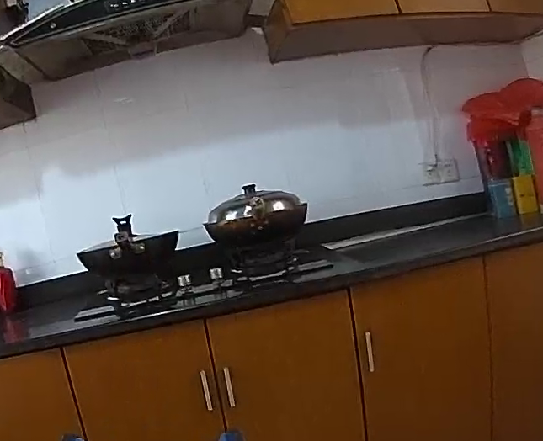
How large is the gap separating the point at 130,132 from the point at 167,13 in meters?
0.47

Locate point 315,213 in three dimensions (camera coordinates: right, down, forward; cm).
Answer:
(15.2, -2.7, 180.1)

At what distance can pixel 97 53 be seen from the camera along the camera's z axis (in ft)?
5.15

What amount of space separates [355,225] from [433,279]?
1.808 feet

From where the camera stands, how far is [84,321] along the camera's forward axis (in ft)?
4.05

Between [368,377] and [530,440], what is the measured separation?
625mm

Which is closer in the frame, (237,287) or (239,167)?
(237,287)

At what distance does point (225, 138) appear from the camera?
1764mm

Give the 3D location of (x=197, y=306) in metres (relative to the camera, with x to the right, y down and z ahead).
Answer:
(-0.174, 0.203, 1.204)

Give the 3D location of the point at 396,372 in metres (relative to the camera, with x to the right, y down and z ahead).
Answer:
(0.332, 0.374, 1.277)

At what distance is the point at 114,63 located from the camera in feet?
5.60

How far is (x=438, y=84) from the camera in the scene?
1870 mm

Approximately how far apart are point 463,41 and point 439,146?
1.424 ft

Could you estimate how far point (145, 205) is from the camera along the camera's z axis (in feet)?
5.66

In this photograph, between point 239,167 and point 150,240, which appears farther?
point 239,167

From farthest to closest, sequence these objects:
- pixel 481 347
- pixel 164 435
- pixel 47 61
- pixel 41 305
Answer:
pixel 41 305 > pixel 47 61 > pixel 481 347 > pixel 164 435

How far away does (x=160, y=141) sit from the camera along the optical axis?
1735mm

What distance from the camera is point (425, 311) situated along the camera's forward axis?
128.4cm

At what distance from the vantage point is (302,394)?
4.077 ft

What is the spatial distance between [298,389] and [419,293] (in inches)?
15.41

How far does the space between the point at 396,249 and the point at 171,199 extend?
76.5cm

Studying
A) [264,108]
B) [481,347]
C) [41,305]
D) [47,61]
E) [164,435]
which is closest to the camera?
[164,435]

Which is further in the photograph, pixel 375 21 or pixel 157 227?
pixel 157 227
